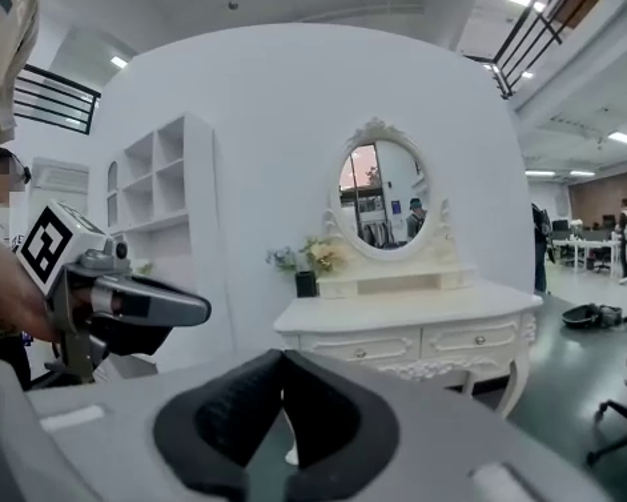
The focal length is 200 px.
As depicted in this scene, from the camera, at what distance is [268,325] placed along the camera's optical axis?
1.18 meters

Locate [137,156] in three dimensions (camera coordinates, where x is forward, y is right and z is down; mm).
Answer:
(1119, -1333, -751)

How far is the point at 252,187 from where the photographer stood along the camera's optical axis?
114.2 cm

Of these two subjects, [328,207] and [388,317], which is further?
[328,207]

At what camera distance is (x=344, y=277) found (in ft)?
3.10

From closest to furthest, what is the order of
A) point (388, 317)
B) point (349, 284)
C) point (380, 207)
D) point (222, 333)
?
point (388, 317) < point (349, 284) < point (380, 207) < point (222, 333)

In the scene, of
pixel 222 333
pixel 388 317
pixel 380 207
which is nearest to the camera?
pixel 388 317

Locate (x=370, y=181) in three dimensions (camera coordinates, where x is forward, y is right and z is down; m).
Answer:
(1.023, 0.304, -0.359)

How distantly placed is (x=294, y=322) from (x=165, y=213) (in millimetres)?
1020

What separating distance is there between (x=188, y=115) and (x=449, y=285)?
5.519 ft

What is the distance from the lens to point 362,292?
952 millimetres

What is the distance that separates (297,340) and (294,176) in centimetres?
84.0

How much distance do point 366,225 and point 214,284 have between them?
36.95 inches

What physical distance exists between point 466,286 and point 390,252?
1.289 ft

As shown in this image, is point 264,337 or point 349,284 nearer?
point 349,284

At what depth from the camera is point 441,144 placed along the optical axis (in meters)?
0.92

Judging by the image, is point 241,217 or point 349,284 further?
point 241,217

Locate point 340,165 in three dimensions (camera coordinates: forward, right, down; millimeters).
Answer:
(999, 144, -437)

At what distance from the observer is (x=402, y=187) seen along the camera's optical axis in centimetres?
100.3

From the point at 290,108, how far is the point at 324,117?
8.70 inches

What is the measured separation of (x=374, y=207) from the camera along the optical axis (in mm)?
1029

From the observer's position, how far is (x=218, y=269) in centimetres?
117.1

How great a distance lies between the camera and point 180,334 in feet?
2.67
